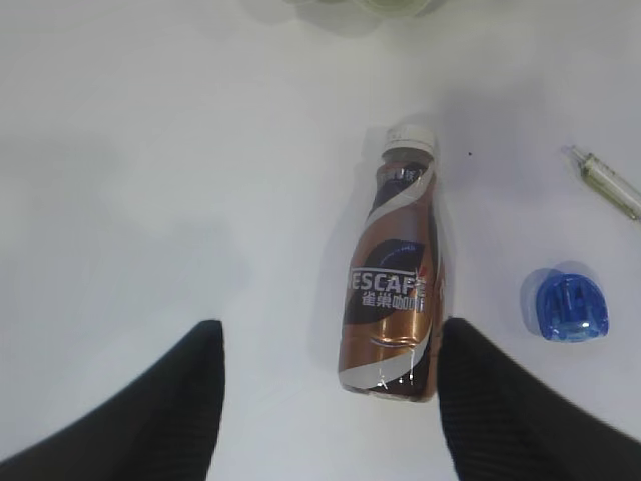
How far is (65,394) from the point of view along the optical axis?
34.7 cm

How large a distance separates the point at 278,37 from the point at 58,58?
177 millimetres

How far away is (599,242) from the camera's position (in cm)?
31.5

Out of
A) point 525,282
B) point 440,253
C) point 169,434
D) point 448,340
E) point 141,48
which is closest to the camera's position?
point 169,434

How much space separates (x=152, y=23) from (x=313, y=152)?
167 mm

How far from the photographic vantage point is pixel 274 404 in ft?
1.071

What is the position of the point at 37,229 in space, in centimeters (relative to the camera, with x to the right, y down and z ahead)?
(-21.1, 0.4, 36.9)

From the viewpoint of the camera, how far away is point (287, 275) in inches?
13.32

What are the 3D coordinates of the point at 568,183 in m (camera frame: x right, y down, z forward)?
(0.160, -0.026, 0.323)

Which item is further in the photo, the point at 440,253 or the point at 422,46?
the point at 422,46

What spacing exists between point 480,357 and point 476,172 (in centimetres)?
25.4

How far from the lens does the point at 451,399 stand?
0.108 metres

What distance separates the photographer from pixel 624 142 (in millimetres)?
322

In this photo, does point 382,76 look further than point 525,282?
Yes

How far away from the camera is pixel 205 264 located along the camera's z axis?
34.8cm

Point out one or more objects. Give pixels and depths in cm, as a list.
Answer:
- coffee bottle (393, 291): 27.1 cm

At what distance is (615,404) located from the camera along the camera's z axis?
0.982 feet

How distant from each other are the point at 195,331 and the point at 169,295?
0.254m
